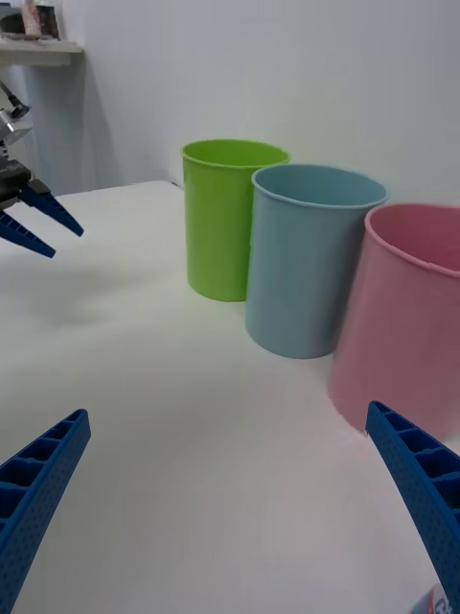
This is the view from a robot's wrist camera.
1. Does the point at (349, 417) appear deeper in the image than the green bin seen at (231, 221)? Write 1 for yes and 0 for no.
0
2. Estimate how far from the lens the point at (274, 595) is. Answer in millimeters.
295 millimeters
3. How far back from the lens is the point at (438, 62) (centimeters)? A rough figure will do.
46 centimeters
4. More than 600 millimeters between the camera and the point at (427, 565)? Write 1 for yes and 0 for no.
0
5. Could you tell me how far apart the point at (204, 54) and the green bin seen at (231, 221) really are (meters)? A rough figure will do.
0.53 meters
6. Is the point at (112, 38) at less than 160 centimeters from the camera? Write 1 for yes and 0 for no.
1
